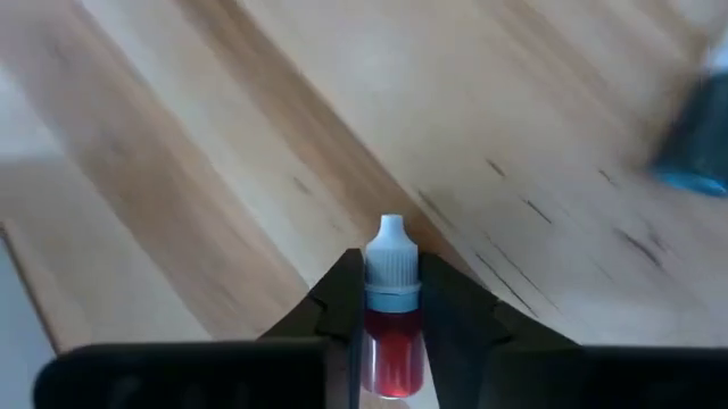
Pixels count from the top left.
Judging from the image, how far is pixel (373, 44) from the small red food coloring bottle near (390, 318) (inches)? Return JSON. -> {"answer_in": 3.0}
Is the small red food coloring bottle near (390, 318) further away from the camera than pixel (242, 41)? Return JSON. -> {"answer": false}
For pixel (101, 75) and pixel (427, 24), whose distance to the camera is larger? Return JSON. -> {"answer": "pixel (101, 75)"}
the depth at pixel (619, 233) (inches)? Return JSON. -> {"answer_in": 3.7}
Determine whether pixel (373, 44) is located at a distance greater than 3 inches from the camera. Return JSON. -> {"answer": true}
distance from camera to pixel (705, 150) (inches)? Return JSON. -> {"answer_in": 3.1}
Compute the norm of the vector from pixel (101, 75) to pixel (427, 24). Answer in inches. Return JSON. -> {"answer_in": 4.5}
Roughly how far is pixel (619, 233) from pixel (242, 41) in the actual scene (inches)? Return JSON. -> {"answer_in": 4.8}
